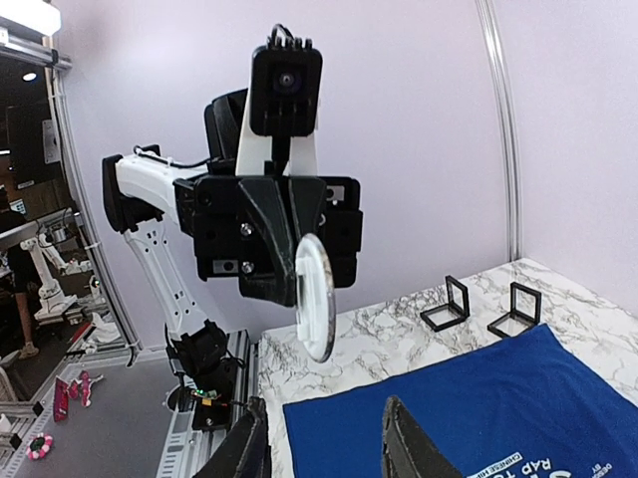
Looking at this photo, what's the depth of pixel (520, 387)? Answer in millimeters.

It's roughly 408 mm from the lens.

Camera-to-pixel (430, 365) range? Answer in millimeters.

Somewhere near 516 mm.

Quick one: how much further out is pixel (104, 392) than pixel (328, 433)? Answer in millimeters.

Approximately 172 mm.

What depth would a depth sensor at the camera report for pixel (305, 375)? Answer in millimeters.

Depth: 563 mm.

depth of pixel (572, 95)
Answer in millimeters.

Looks like 509 mm.

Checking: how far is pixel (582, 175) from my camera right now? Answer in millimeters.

Depth: 544 mm.

